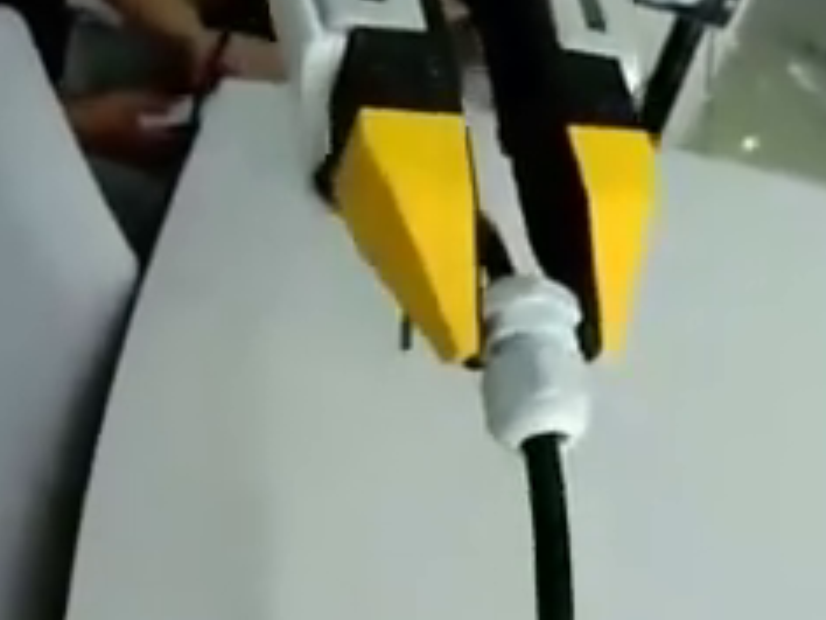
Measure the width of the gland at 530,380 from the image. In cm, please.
Looks like 1.8 cm.
